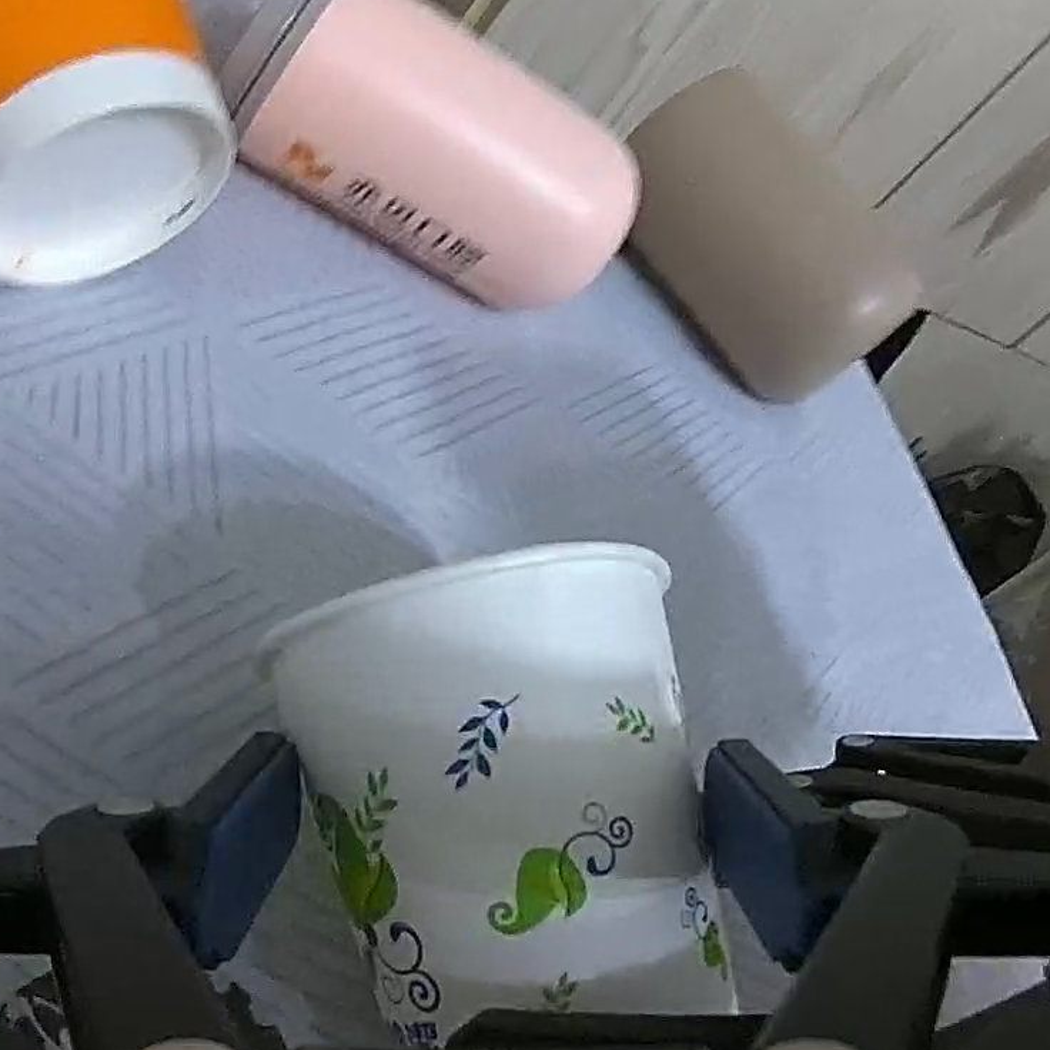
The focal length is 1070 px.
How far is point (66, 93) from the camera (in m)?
0.17
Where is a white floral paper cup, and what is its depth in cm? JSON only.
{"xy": [482, 722], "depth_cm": 13.1}
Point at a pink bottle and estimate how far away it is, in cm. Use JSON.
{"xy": [364, 97], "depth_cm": 24.9}
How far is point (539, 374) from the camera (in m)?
0.30
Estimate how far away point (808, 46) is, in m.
0.65
